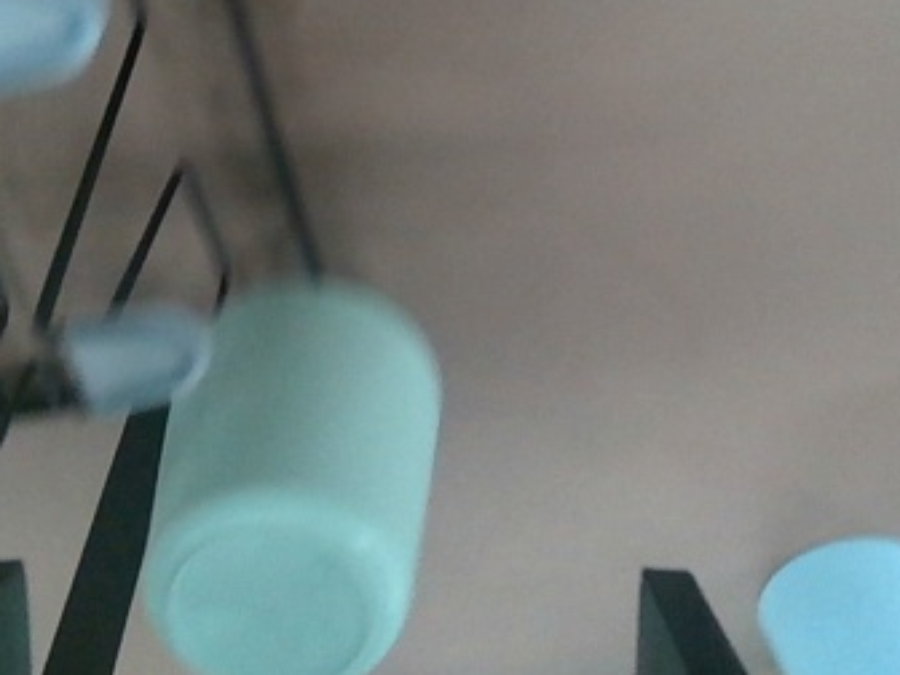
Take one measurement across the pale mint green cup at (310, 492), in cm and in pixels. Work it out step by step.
True size ≈ 6.7 cm
Endpoints: (163, 469), (425, 510)
Apparent size = √((425 − 163)² + (510 − 469)²) = 265 px
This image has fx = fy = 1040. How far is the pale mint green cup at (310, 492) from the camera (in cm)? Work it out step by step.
Depth = focal length × true size / apparent size = 1040 × 6.7 / 265 = 26.3 cm
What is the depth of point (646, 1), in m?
0.312
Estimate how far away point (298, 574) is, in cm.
24.2
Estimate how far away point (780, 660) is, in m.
0.435
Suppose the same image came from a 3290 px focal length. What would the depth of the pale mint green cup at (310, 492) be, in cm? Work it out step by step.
Depth = focal length × true size / apparent size = 3290 × 6.7 / 265 = 83.2 cm
